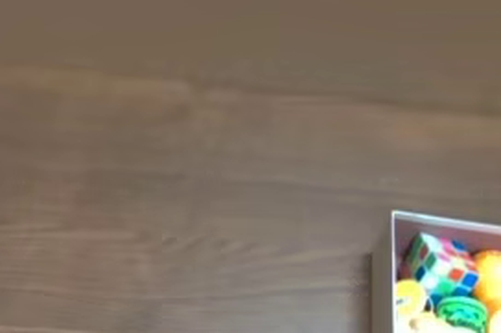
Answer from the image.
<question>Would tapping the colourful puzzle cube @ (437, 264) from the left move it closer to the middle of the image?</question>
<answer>no</answer>
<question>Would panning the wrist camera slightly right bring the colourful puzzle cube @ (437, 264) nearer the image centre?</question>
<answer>yes</answer>
